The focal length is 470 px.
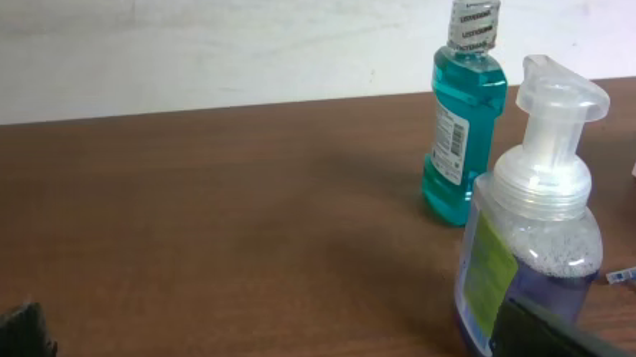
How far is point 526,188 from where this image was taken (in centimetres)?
23.6

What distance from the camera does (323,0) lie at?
0.568 meters

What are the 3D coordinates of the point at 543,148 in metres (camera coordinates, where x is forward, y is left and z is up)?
(0.233, -0.108, 0.015)

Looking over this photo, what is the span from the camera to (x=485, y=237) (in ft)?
0.855

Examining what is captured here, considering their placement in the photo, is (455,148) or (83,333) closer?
(83,333)

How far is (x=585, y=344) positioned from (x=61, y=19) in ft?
2.047

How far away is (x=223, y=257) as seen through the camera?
1.210 feet

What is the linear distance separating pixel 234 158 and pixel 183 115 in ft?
0.475

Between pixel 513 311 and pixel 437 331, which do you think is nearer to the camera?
pixel 513 311

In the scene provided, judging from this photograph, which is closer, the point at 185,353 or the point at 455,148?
the point at 185,353

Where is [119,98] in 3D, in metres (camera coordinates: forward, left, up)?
(0.600, 0.266, 0.108)

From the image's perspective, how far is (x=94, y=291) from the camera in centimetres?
33.8

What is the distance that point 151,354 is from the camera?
29.2cm

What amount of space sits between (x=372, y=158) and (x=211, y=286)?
231 millimetres

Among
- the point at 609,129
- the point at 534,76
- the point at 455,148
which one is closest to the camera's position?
the point at 534,76

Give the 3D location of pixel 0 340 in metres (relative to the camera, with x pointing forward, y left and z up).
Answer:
(0.075, 0.054, -0.028)

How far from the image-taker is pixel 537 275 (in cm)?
23.0

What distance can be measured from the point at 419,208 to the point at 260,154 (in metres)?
0.185

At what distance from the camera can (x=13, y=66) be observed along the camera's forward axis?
56.0 centimetres

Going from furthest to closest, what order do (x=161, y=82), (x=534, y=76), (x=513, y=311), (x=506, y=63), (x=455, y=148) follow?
(x=506, y=63) > (x=161, y=82) > (x=455, y=148) > (x=534, y=76) > (x=513, y=311)

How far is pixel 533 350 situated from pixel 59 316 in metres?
0.327

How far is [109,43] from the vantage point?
56.1 centimetres

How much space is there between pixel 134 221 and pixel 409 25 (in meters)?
0.413
